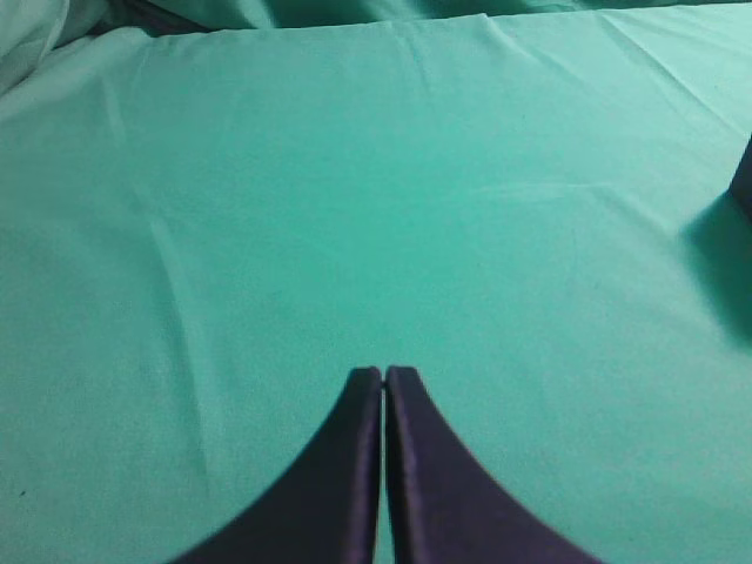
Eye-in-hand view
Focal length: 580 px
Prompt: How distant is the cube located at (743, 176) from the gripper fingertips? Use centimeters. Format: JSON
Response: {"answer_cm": 34.3}

